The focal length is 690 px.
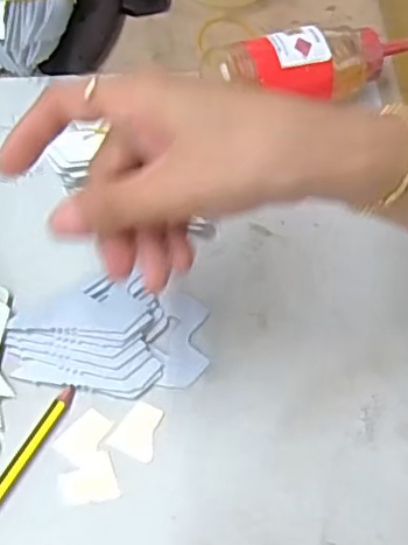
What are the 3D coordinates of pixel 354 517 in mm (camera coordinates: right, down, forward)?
(77, 125, 360)

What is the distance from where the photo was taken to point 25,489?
1.158ft

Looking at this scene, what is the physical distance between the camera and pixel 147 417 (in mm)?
371

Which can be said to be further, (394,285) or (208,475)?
(394,285)

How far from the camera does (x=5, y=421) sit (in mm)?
368

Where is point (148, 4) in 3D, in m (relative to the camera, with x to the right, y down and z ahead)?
(-0.040, -0.192, 0.492)

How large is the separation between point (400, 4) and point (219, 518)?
1.418 m

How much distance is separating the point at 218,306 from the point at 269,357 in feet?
0.135

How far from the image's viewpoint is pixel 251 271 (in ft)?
1.343

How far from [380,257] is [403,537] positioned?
15.4 cm

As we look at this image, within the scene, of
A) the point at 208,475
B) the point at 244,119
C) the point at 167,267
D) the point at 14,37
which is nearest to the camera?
the point at 244,119

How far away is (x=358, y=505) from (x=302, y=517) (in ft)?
0.099

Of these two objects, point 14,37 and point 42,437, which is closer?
point 42,437

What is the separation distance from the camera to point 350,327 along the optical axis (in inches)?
15.75

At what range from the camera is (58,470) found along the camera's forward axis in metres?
0.357

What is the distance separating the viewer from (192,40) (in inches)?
19.02

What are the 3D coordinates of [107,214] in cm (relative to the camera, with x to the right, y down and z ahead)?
(-3.9, -2.4, 28.4)

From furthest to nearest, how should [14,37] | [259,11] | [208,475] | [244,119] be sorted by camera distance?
[259,11]
[14,37]
[208,475]
[244,119]

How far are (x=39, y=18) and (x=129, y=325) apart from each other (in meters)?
0.209

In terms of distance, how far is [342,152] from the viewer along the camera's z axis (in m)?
0.272

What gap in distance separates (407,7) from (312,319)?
1315mm

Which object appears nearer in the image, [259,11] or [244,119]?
[244,119]

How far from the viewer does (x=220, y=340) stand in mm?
392
